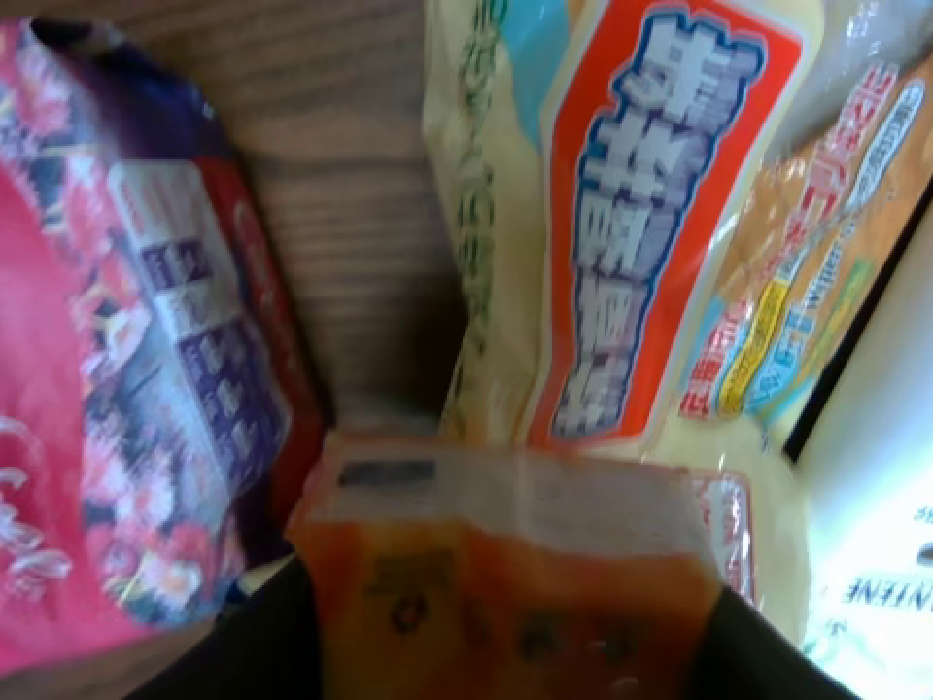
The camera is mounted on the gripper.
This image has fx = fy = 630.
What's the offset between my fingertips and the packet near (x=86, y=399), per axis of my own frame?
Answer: 7.8 centimetres to the left, 0.9 centimetres up, 3.6 centimetres forward.
